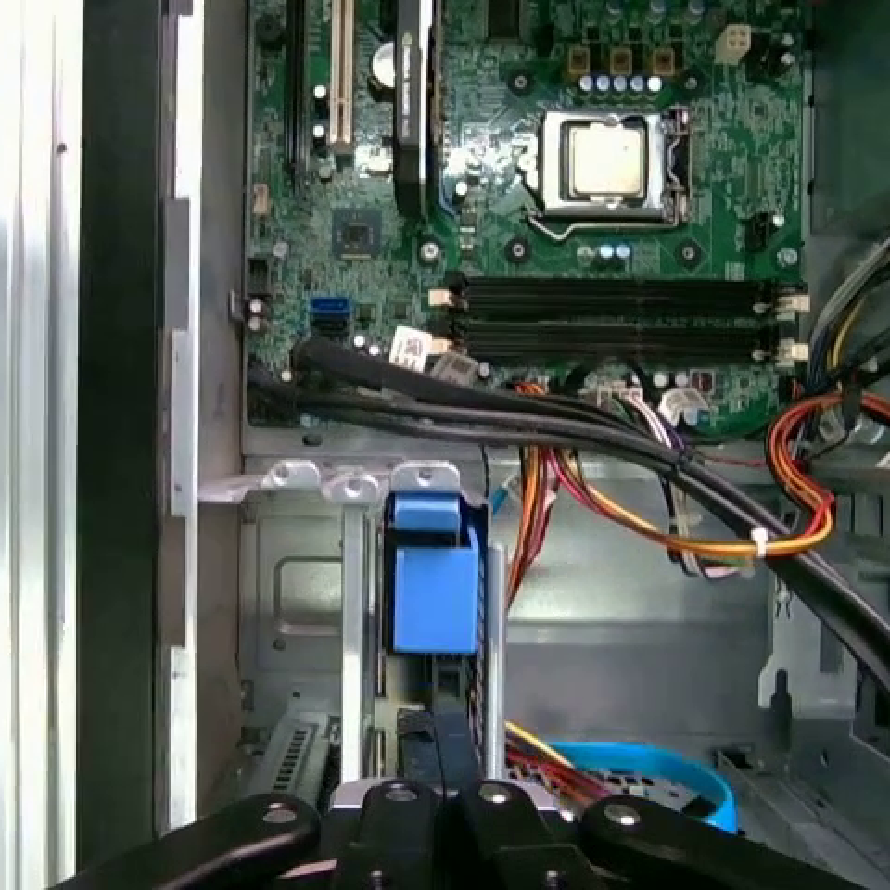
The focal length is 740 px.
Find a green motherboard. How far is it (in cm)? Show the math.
Position in the image: (520, 63)
Edges: (249, 187), (803, 187)
Span in pixels = 803 - 249 = 554 px
Real span ≈ 24.6 cm
Distance = focal length × real span / span in pixels = 740 × 24.6 / 554 = 32.9 cm
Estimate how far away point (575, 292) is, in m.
0.32
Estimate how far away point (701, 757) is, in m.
0.34
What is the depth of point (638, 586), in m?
0.34
